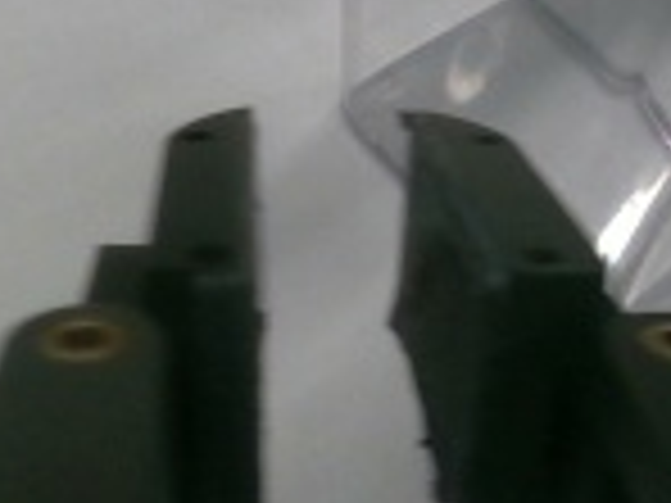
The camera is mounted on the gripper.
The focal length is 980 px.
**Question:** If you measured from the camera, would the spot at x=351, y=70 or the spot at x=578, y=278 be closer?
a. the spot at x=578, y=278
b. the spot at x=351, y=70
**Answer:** a

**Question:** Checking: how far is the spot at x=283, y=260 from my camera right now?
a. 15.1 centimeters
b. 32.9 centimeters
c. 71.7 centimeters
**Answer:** a

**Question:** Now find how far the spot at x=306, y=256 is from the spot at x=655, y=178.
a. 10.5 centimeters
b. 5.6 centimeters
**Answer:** b

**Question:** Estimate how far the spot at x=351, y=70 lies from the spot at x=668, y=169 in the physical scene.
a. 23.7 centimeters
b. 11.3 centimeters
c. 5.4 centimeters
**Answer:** c

